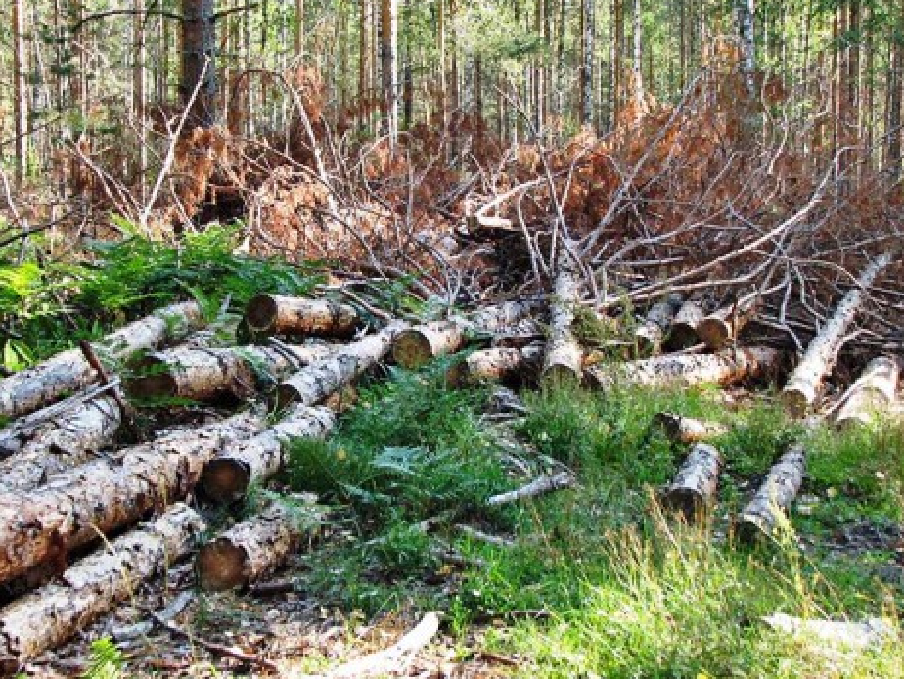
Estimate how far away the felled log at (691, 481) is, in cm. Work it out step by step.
Edges: (714, 447), (668, 513)
Actual span: about 38.6 cm
Apparent span = sqrt((714 - 668)^2 + (513 - 447)^2) = 80 px
Focal length: about 950 px
Distance = focal length * actual span / apparent span = 950 * 38.6 / 80 = 458.4 cm
